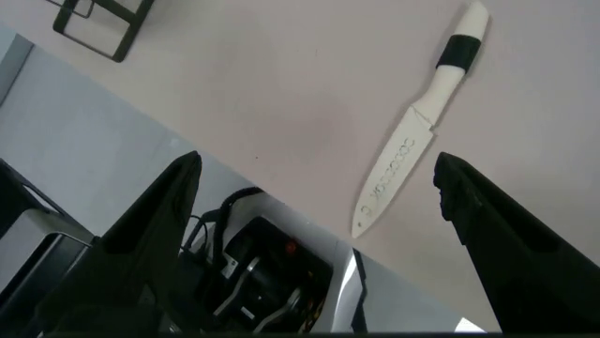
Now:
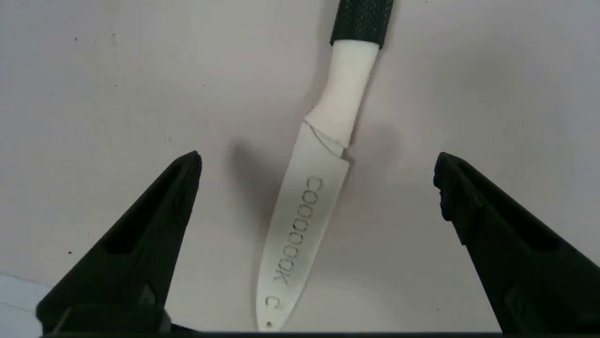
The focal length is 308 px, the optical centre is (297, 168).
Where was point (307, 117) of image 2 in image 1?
[413, 104]
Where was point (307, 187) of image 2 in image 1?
[404, 143]
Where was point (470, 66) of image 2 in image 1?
[525, 92]
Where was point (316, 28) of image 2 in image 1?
[429, 58]
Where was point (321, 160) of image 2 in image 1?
[416, 129]
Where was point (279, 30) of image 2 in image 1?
[408, 57]
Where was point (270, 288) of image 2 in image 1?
[366, 201]
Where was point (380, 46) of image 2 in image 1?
[465, 72]
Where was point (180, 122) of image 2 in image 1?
[341, 95]
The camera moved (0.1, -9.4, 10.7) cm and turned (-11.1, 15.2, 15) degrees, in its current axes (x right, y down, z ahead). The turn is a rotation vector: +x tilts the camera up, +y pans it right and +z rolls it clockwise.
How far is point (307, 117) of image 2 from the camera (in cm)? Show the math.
In image 1: (413, 104)
Lens distortion: small
Without the rotation = (413, 104) rotated by (11.1, -15.2, -15) degrees = (303, 26)
Disparity in y = 26 - 117 = -91 px
Pixels from centre = 26 - 168 = -142 px
Depth = (focal length * move down - pixels from centre * move ahead) / disparity = (308 * (-9.4) - (-142) * 10.7) / (-91) = (-2895.2 - (-1519.4)) / (-91) = -1375.8 / (-91) = 15.1 cm
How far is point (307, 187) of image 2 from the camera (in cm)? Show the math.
In image 1: (404, 143)
Lens distortion: small
Without the rotation = (404, 143) rotated by (11.1, -15.2, -15) degrees = (304, 68)
Disparity in y = 68 - 187 = -119 px
Pixels from centre = 68 - 168 = -100 px
Depth = (focal length * move down - pixels from centre * move ahead) / disparity = (308 * (-9.4) - (-100) * 10.7) / (-119) = (-2895.2 - (-1070)) / (-119) = -1825.2 / (-119) = 15.3 cm
